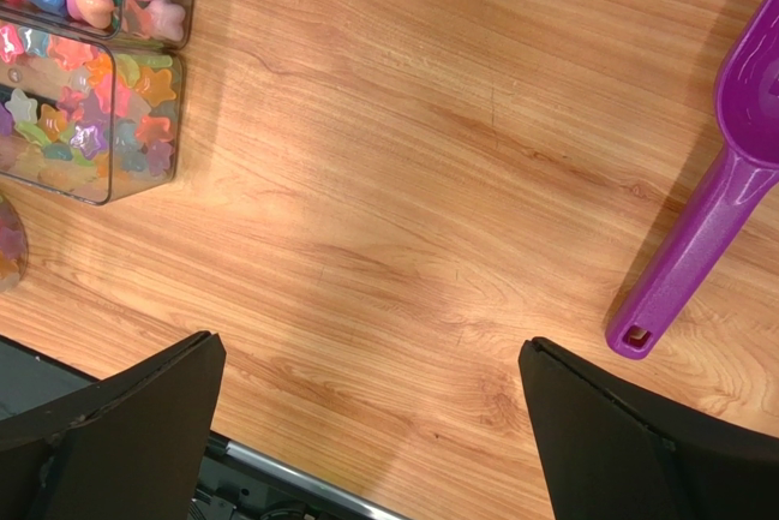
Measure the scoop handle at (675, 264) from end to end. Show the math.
Actual span ≈ 10.7 cm
Endpoints: (611, 348), (753, 163)
Span in the image = √((753 - 611)² + (348 - 163)²) = 233 px
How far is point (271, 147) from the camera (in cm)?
29.9
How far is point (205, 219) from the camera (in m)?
0.322
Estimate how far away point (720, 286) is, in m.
0.271
